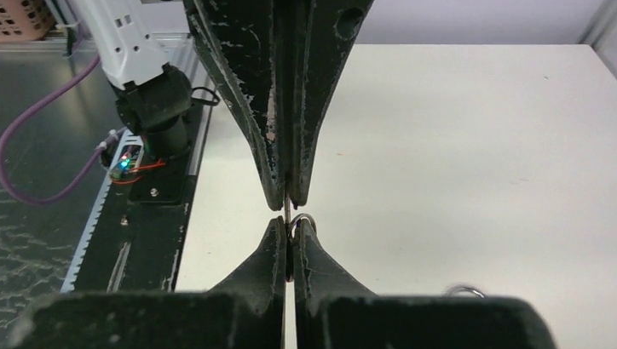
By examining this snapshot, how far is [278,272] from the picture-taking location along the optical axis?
3.53 inches

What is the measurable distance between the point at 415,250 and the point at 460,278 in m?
0.06

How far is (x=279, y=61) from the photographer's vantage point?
106 mm

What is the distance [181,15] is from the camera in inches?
28.10

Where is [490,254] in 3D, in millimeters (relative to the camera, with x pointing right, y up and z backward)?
(221, -98, -453)

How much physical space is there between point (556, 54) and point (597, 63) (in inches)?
2.70

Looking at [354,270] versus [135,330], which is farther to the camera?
[354,270]

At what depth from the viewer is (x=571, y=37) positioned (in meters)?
0.76

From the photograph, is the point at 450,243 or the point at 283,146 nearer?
the point at 283,146

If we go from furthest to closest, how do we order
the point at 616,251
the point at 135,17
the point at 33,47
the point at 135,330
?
the point at 33,47 → the point at 616,251 → the point at 135,17 → the point at 135,330

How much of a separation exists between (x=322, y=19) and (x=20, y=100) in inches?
28.01

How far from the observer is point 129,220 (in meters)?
0.47

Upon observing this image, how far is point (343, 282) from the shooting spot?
3.26 inches

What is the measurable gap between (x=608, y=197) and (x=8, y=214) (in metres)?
0.81

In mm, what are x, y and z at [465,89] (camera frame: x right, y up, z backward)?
(268, 145, -642)

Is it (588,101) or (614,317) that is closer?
(614,317)

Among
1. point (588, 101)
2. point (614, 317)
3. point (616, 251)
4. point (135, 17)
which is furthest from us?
point (588, 101)

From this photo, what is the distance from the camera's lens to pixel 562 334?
1.301 ft

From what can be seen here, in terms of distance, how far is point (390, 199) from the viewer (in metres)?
0.50

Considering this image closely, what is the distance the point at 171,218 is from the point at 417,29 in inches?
23.21

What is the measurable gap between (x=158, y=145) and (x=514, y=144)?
20.48 inches

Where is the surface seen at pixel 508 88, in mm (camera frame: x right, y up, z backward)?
(343, 147, -646)

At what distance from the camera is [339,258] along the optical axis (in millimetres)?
446
